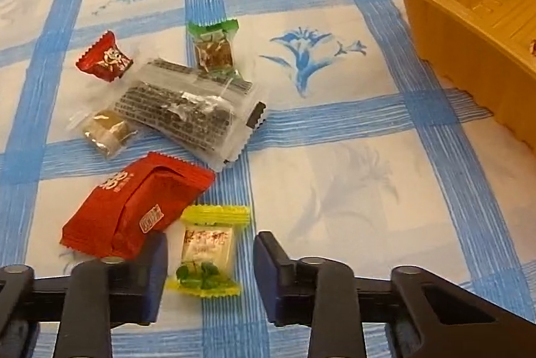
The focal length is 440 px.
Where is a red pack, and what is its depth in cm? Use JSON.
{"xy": [140, 206], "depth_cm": 18.9}
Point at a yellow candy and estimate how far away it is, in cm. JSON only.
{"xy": [207, 250], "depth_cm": 18.3}
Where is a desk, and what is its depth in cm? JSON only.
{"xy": [357, 200], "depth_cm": 19.7}
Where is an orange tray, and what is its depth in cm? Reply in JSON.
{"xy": [468, 59], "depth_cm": 19.6}
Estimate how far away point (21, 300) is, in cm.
7.5
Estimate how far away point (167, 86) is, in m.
0.23
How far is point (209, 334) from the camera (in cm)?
17.1
